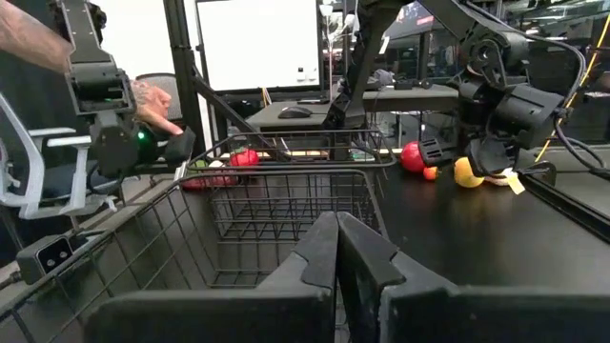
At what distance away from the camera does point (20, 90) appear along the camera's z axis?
69.47 inches

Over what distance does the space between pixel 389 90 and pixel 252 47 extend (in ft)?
8.771

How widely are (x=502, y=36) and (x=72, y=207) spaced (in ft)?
6.679

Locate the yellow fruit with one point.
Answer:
[466, 173]

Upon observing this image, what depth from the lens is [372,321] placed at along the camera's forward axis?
0.066 m

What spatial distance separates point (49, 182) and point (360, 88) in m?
1.862

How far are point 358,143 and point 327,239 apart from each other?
27.66 inches

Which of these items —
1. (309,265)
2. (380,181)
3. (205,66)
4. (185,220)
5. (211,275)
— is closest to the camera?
(309,265)

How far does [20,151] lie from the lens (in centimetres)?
168.7

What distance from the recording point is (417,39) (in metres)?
1.215

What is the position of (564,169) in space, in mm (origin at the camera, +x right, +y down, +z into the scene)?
(582, -8, 701)

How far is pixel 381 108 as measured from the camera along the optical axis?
1079 millimetres

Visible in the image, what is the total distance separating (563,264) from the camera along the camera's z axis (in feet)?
1.229

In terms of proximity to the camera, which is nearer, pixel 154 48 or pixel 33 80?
pixel 33 80

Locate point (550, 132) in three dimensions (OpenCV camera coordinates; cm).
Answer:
(33.6, -5.6, 42.9)

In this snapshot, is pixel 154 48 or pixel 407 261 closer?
pixel 407 261

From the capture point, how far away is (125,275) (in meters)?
0.401

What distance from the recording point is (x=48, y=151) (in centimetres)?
176.0
